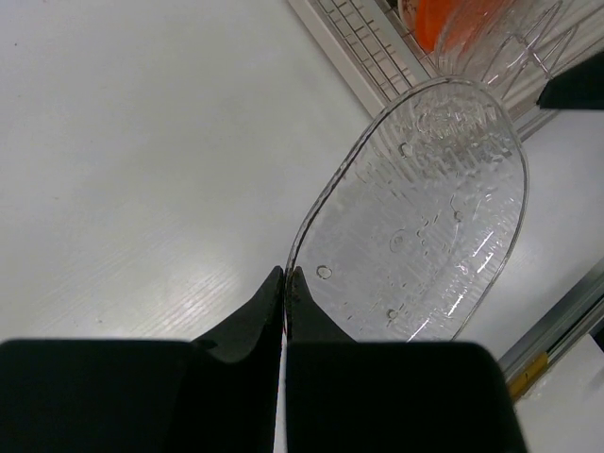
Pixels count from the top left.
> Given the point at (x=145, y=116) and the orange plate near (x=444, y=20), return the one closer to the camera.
That's the orange plate near (x=444, y=20).
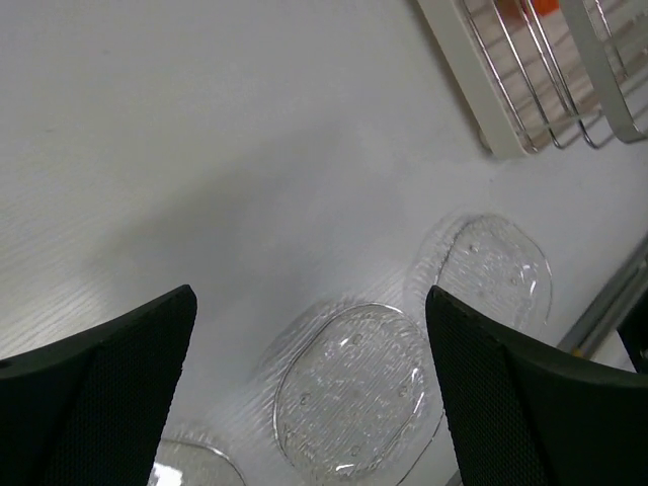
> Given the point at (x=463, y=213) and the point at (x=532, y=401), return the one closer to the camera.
That's the point at (x=532, y=401).
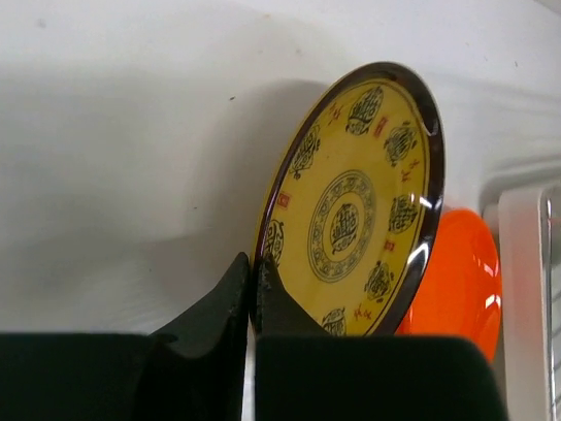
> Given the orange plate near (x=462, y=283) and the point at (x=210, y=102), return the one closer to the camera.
That's the point at (x=210, y=102).
